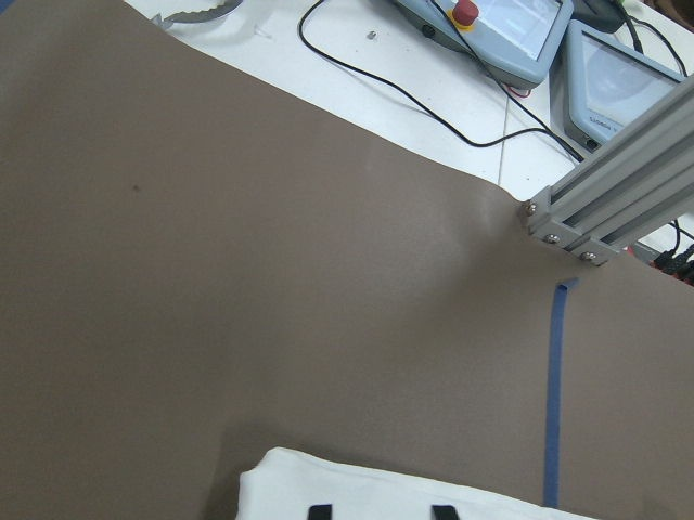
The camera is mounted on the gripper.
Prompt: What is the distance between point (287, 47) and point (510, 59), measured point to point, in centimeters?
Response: 26.7

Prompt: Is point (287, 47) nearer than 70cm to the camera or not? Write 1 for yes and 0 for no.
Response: 1

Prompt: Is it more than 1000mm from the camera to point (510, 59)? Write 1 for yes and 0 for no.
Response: 0

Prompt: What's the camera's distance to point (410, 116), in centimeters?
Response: 54.1

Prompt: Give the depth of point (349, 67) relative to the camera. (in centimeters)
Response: 53.9

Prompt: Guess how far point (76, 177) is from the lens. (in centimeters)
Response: 26.6

